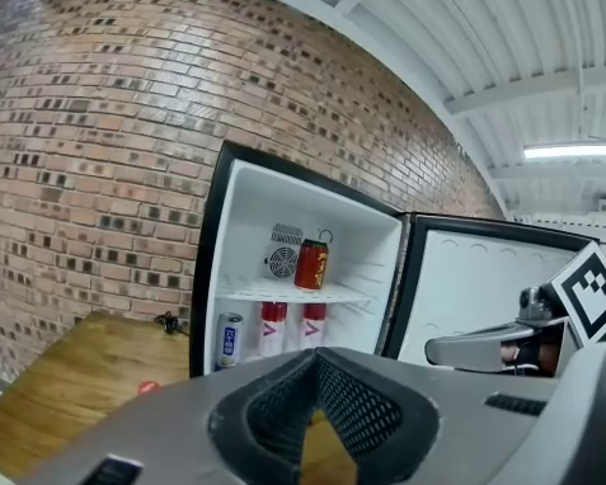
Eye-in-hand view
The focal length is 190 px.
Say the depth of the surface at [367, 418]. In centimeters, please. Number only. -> 5.8
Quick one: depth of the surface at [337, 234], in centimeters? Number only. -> 59.5
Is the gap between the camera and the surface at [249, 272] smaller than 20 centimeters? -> no
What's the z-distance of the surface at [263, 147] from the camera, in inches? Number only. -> 30.2
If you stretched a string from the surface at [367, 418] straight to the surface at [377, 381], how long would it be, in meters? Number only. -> 0.017
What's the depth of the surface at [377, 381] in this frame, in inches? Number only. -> 2.5
